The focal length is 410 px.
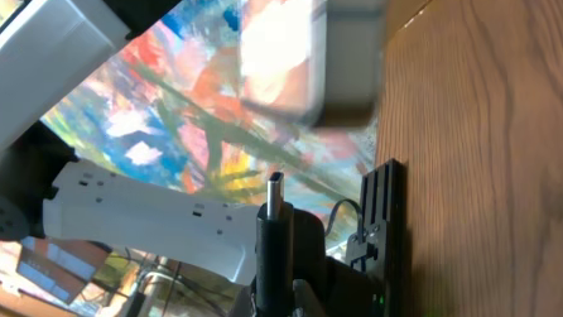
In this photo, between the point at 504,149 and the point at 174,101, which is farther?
the point at 174,101

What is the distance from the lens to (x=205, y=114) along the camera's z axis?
3.633 ft

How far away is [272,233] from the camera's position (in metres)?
0.086

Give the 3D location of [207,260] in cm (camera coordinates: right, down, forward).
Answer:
(-6.9, 9.5, 37.6)

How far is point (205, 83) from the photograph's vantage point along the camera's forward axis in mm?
1032

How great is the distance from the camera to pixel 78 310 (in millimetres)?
2274

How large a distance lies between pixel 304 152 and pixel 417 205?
645 millimetres

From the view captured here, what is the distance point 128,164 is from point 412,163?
105.4cm

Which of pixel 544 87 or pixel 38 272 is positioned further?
pixel 38 272

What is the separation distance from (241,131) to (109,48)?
882mm

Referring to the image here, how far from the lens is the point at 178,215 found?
14.92 inches

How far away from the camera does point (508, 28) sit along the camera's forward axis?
521 millimetres

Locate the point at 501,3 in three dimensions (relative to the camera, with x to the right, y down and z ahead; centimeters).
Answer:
(29.1, -20.6, 55.8)

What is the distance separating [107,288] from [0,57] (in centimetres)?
196.0

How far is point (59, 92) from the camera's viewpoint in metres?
0.266

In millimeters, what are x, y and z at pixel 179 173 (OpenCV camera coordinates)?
(-333, 50, 1324)

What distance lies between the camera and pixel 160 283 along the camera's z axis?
1448 millimetres

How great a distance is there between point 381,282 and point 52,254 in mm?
1815

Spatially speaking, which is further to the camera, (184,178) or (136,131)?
(184,178)

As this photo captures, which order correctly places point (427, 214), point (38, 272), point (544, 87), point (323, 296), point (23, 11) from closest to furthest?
point (23, 11)
point (323, 296)
point (544, 87)
point (427, 214)
point (38, 272)

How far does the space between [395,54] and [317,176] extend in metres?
0.500

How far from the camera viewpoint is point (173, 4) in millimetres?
231

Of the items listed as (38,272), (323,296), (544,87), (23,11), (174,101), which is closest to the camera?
(23,11)
